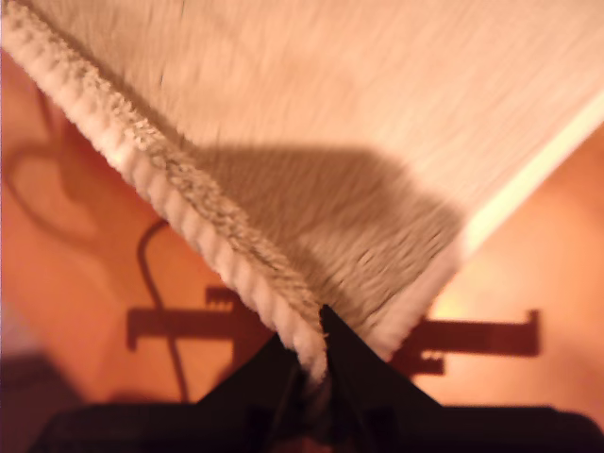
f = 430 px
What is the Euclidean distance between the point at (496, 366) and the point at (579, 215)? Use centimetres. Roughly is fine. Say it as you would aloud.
Seven centimetres
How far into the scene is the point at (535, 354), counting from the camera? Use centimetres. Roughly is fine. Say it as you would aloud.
Eighteen centimetres
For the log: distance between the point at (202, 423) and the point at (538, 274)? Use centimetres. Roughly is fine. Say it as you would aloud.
Sixteen centimetres
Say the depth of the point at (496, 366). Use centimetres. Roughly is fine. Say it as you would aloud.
Eighteen centimetres
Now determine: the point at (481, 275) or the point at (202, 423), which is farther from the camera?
The point at (481, 275)
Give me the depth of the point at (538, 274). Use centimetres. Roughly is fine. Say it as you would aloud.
Eighteen centimetres
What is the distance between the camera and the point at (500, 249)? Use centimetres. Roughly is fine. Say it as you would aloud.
Eighteen centimetres
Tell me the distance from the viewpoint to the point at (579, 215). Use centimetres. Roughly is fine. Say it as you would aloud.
Eighteen centimetres
